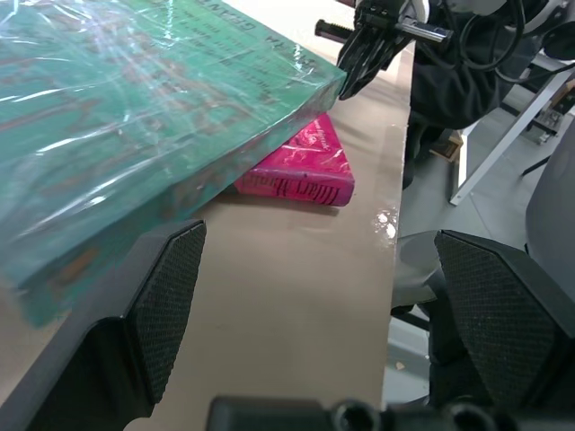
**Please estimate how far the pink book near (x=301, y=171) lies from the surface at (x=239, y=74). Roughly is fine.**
3 inches.

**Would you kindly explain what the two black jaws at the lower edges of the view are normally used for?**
They are normally used for gripping and holding objects.

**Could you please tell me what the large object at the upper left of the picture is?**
A green plastic-wrapped package

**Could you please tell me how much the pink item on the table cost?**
The photo can't show its price.

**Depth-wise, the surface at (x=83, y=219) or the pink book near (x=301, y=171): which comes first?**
The surface at (x=83, y=219).

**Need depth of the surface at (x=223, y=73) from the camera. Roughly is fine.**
8 inches.

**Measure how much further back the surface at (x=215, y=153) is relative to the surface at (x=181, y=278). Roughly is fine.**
3 inches.

